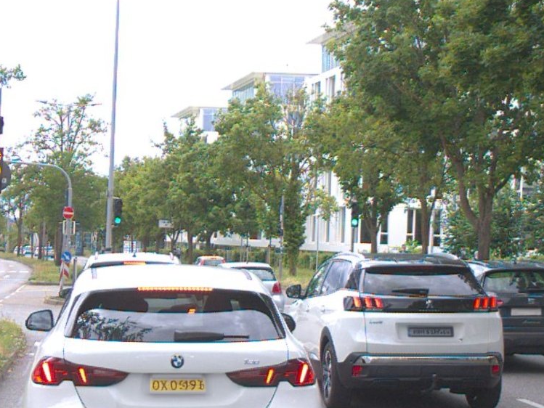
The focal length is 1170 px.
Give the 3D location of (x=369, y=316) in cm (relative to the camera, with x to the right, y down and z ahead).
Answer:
(92, 102, 1129)

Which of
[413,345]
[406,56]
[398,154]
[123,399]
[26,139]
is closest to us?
[123,399]

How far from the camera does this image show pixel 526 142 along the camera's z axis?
33234mm

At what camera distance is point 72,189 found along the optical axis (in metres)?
64.6

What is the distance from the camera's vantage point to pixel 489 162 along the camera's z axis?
1314 inches

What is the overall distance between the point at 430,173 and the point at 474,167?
764cm

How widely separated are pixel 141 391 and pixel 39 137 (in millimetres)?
72208

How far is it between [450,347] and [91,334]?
218 inches

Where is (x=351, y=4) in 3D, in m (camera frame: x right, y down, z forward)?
(2.14, -5.18, 32.62)

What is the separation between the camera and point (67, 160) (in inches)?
2544

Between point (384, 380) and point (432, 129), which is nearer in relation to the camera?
point (384, 380)

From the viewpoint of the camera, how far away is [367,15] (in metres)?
32.5

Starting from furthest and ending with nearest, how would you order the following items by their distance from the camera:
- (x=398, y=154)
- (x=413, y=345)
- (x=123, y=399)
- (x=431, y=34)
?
(x=398, y=154) → (x=431, y=34) → (x=413, y=345) → (x=123, y=399)

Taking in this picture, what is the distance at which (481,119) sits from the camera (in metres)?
34.5

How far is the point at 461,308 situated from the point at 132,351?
5.43m

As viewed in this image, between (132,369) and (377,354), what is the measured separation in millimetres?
5148

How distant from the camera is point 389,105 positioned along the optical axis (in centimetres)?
3289

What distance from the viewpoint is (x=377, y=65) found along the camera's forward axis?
3208cm

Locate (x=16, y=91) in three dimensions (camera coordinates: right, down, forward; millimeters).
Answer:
(-3507, -1481, 15942)

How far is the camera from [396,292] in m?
11.2

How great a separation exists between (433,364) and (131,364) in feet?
17.2

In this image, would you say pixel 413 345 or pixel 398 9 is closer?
pixel 413 345

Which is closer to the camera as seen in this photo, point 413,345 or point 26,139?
point 413,345
